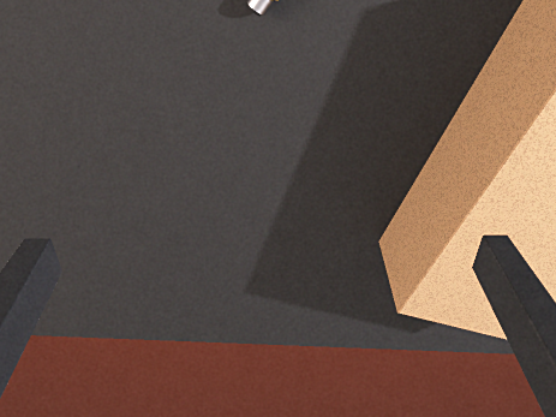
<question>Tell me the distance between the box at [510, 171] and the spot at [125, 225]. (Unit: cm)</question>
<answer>It's about 29.2 cm.</answer>
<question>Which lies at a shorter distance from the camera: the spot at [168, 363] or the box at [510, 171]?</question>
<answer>That's the box at [510, 171].</answer>
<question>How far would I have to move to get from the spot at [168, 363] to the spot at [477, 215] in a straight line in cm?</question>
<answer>Best guess: 147.3 cm.</answer>
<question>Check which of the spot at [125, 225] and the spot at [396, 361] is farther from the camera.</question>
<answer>It's the spot at [396, 361].</answer>
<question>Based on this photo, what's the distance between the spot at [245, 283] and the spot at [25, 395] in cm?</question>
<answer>roughly 162.0 cm</answer>
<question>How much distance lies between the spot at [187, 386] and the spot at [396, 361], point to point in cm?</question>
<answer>Best guess: 71.1 cm.</answer>
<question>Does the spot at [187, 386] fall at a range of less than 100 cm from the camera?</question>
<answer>No</answer>
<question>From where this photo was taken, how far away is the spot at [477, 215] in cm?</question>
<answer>That's 29.5 cm.</answer>
